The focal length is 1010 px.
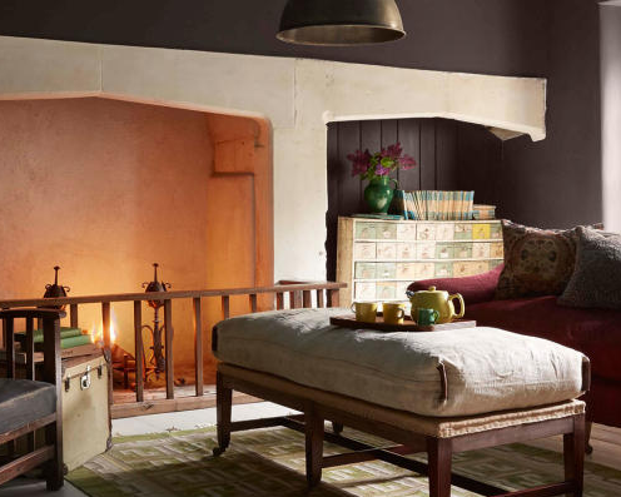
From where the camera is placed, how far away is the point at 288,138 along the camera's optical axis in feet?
21.9

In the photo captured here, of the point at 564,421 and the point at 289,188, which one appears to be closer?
the point at 564,421

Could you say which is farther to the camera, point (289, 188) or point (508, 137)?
point (508, 137)

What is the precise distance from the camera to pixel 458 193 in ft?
24.5

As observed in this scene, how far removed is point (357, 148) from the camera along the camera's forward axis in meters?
7.69

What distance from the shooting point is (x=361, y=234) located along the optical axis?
7.18 m

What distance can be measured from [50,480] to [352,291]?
3465 mm

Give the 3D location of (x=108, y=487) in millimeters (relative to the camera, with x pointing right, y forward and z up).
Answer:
(-786, 3980, -927)

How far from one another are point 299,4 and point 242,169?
3.69m

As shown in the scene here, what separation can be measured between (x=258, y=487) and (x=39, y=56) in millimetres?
3132

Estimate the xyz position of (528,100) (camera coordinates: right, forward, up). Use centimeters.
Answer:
(168, 771, 114)

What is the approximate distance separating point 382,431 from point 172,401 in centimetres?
236

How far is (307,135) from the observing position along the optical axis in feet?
22.2

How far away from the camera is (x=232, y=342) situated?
438 cm

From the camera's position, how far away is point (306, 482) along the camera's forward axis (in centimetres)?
392

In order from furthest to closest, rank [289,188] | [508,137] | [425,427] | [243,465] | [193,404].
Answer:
[508,137] → [289,188] → [193,404] → [243,465] → [425,427]

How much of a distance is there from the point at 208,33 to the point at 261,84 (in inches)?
18.9

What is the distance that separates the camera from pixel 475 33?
24.5 ft

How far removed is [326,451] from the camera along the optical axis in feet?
14.5

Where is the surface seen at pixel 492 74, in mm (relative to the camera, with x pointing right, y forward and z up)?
(1373, 7558, 1312)

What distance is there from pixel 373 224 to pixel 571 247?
2154mm

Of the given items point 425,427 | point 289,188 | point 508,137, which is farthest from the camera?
point 508,137
